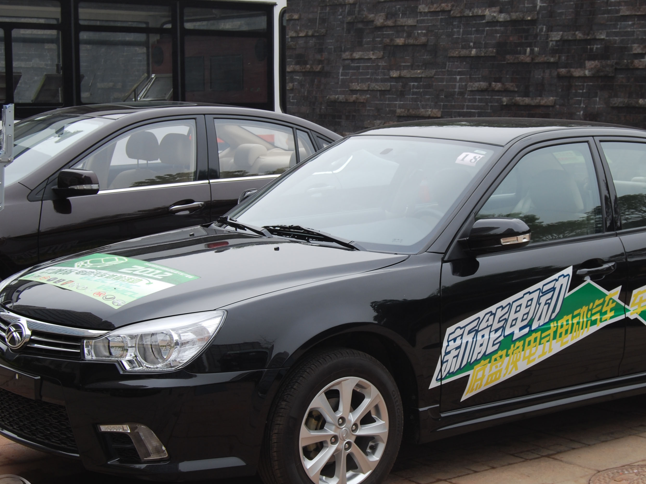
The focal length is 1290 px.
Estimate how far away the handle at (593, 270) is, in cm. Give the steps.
Endpoints: (576, 274), (616, 266)
Real span ≈ 18.4 cm
Apparent span = √((616 - 576)² + (274 - 266)²) = 41 px
Distance = focal length · real span / apparent span = 1290 · 18.4 / 41 = 578.9 cm
